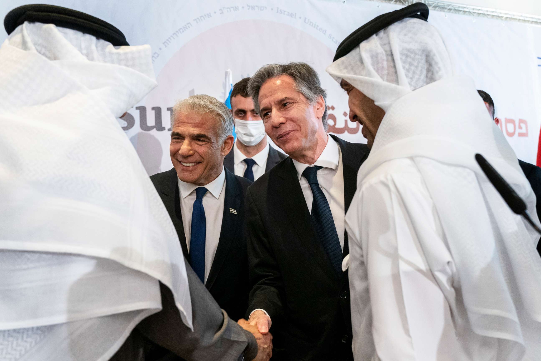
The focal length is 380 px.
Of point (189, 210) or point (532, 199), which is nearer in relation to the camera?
point (532, 199)

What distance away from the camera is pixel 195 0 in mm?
3598

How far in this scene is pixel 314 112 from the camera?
2604 mm

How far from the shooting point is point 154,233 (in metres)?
1.10

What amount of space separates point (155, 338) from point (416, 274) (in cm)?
92

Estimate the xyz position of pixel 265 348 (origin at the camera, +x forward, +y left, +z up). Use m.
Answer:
(1.97, 0.03, -0.86)

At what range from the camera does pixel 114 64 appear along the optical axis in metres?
1.30

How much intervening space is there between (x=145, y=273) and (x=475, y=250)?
3.21 ft

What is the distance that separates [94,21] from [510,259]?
5.28 ft

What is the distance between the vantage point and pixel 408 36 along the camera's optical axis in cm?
148

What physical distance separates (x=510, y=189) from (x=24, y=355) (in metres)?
1.41

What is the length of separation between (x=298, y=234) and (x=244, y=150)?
169 centimetres

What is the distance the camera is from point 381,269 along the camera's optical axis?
1.21 meters

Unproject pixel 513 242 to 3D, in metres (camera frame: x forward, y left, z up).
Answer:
(1.19, -0.75, -0.19)

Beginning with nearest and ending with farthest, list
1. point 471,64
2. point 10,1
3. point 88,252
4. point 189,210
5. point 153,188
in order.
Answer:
point 88,252 < point 153,188 < point 189,210 < point 10,1 < point 471,64

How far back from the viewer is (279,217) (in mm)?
2264

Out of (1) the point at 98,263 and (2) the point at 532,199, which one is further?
(2) the point at 532,199

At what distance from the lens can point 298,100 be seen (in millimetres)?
2539

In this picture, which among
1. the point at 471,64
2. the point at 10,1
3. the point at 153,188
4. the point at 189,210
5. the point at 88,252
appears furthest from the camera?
the point at 471,64

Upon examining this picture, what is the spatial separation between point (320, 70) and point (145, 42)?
67.5 inches

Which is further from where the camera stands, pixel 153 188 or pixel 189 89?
pixel 189 89

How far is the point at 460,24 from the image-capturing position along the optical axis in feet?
14.3

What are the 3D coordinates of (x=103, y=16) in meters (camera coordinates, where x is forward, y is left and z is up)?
(3.36, 1.46, 1.43)
